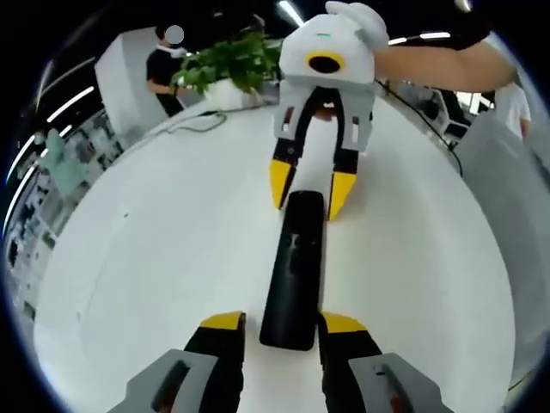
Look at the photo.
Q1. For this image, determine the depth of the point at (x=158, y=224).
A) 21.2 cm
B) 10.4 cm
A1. A)

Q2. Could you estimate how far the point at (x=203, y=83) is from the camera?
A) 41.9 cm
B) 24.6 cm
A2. A)

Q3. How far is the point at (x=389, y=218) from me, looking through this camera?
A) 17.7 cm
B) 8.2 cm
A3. A)

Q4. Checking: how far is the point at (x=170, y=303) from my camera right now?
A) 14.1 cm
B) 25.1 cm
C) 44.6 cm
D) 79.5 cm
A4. A)

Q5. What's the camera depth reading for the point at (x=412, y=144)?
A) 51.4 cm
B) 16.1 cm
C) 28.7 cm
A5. C)

